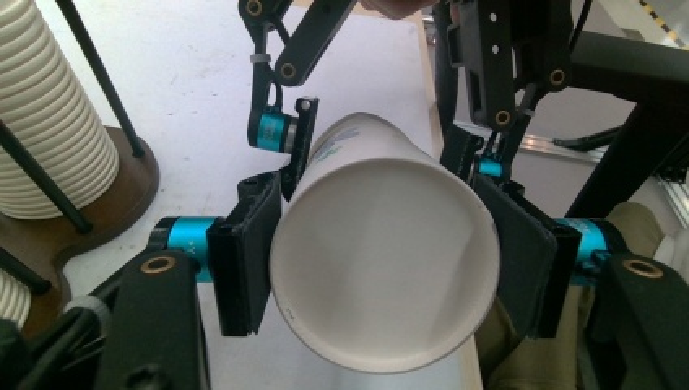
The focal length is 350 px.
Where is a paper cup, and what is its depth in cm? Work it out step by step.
Position in the image: (385, 252)
Endpoints: (333, 362), (434, 161)
Span in the image = √((434 - 333)² + (362 - 161)²) = 225 px
Physical span ≈ 5.3 cm
Depth = focal length × physical span / span in the image = 350 × 5.3 / 225 = 8.2 cm
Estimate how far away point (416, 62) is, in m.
0.379
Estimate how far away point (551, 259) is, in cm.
7.1
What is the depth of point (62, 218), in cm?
21.1
